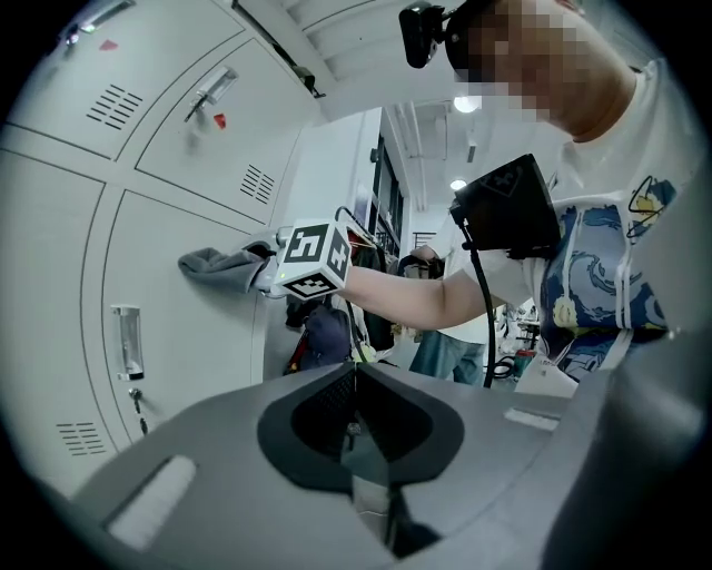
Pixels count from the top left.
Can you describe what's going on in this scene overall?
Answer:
A person in a white T-shirt and a blue patterned apron is holding a grey cloth against a wall of pale lockers. They wear a device on their head and a cube with black-and-white markers near their hand. Behind them are hanging clothes or bags and at least one other person in a bright room.
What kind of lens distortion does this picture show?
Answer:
Strong fisheye distortion with dark corners.
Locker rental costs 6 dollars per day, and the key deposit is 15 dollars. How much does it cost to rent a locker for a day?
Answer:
Renting a locker costs 6 dollars per day.
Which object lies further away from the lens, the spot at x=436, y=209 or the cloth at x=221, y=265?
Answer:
The spot at x=436, y=209.
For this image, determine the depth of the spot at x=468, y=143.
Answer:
3.15 metres.
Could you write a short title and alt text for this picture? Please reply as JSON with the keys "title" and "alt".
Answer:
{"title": "Wiping Down the Lockers", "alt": "Fisheye view of a person in a patterned apron holding a grey cloth against pale lockers, with a marker cube near their hand."}
